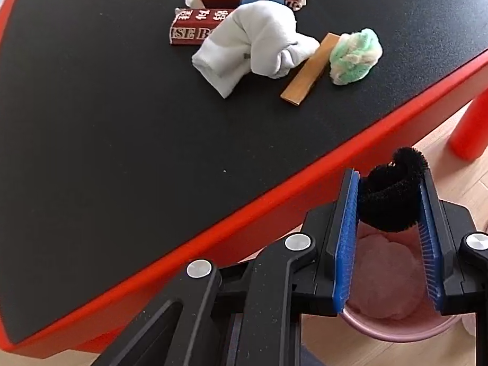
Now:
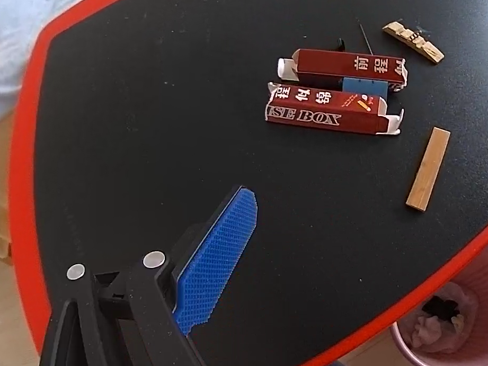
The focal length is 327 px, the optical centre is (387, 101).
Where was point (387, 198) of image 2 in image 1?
[267, 94]
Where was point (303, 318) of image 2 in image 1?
[170, 208]
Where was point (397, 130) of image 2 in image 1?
hidden
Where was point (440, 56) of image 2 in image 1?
out of view
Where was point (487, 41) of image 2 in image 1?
out of view
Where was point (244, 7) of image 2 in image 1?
out of view
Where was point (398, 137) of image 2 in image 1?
hidden
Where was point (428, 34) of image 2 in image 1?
out of view
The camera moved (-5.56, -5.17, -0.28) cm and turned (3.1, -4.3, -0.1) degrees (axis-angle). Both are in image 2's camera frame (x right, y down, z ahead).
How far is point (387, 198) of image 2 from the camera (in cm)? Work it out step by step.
Match in image 1: (267, 94)
Lens distortion: too large to triangulate
Estimated depth ≈ 18.9 cm
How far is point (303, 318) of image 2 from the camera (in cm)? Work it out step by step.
Match in image 1: (170, 208)
Lens distortion: too large to triangulate
Estimated depth ≈ 13.8 cm
